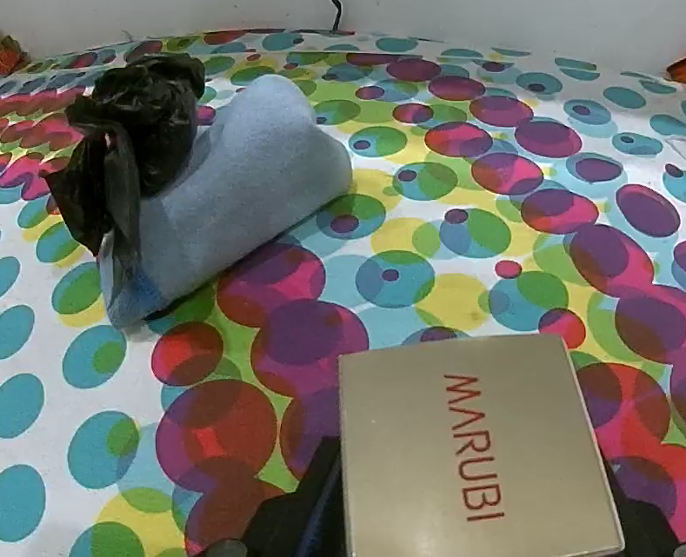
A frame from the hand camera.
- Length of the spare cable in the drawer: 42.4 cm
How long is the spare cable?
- The spare cable is 42.4 cm long.
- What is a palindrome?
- A palindrome is a word or phrase that reads the same backwards as forwards.
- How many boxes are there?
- There is one box.
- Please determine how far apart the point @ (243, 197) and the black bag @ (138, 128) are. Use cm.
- 4.0 cm.
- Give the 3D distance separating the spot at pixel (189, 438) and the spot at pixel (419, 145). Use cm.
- 14.7 cm.
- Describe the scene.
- A gripper is at the bottom of the view with a lettered box in front of it, above a surface covered in colourful overlapping dots. Further back on the left lies a soft blue bundle with crumpled black plastic against it. A pale wall runs along the back.
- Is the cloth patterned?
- Yes, it is.
